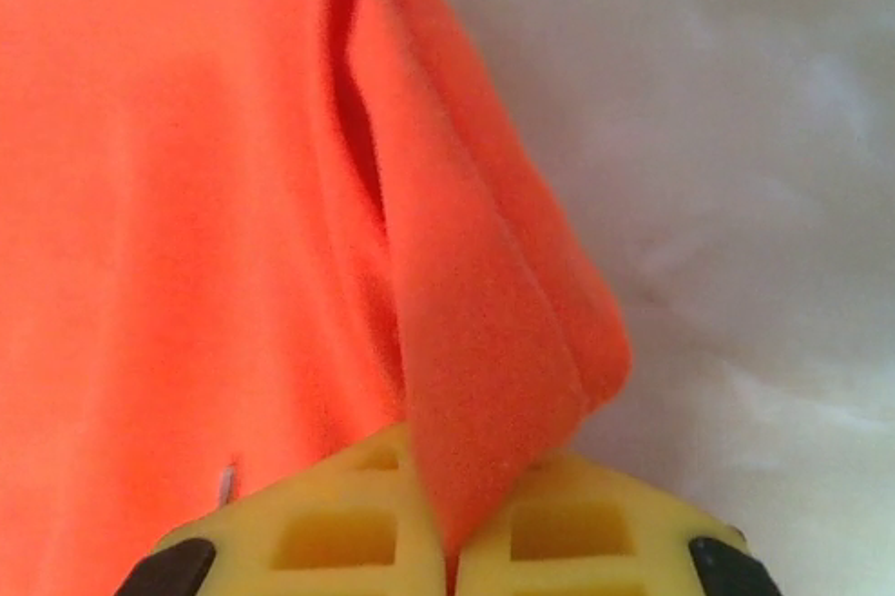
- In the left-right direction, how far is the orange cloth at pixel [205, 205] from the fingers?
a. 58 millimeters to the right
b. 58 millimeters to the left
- b.
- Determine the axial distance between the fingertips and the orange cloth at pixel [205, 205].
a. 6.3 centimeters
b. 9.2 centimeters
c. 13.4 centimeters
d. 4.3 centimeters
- b.
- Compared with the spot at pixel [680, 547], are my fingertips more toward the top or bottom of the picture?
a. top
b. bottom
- a.
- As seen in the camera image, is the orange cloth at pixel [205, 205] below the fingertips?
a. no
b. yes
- a.
